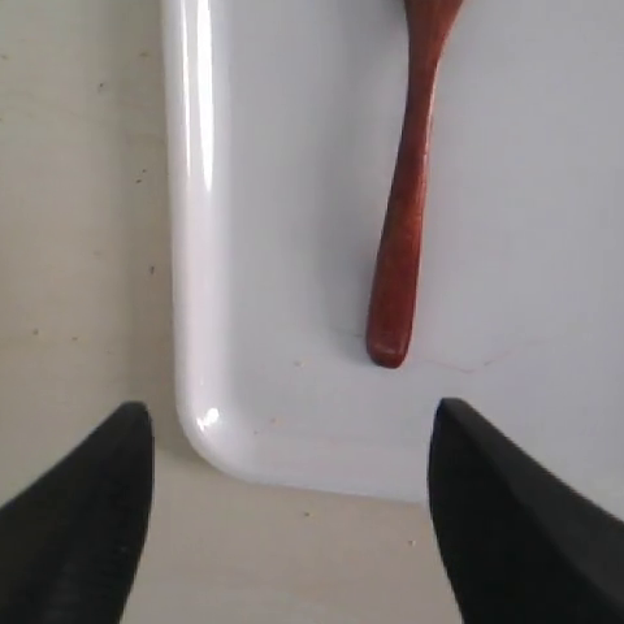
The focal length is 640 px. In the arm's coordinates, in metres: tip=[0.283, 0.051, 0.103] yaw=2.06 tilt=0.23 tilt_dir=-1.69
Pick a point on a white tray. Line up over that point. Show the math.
White tray: at (572, 187)
Where the gripper would land: (345, 305)
Offset right in the picture: about 0.071 m
Offset up in the picture: about 0.044 m
Picture right, in the arm's axes = (cos(yaw), sin(yaw)) = (cos(2.06), sin(2.06)) = (-0.470, 0.883)
Picture up, in the arm's axes = (-sin(yaw), cos(yaw)) = (-0.883, -0.470)
Move = offset right * picture right + offset up * picture up = 0.071 * (-0.470, 0.883) + 0.044 * (-0.883, -0.470) = (-0.072, 0.042) m
Goal = tip + move = (0.283, 0.051) + (-0.072, 0.042) = (0.211, 0.093) m
Distance to move = sqrt((-0.072)^2 + 0.042^2) = 0.083 m
Already lined up (within 0.02 m)? 0.083 >= 0.02, so no
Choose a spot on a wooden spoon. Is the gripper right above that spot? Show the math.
Wooden spoon: at (430, 18)
Where the gripper would land: (345, 305)
Offset right in the picture: about 0.023 m
Offset up in the picture: about 0.094 m
Picture right, in the arm's axes = (cos(yaw), sin(yaw)) = (cos(2.06), sin(2.06)) = (-0.470, 0.883)
Picture up, in the arm's axes = (-sin(yaw), cos(yaw)) = (-0.883, -0.470)
Move = offset right * picture right + offset up * picture up = 0.023 * (-0.470, 0.883) + 0.094 * (-0.883, -0.470) = (-0.094, -0.024) m
Goal = tip + move = (0.283, 0.051) + (-0.094, -0.024) = (0.189, 0.027) m
Distance to move = sqrt((-0.094)^2 + (-0.024)^2) = 0.097 m
Lined up (within 0.02 m)? 0.097 >= 0.02, so no
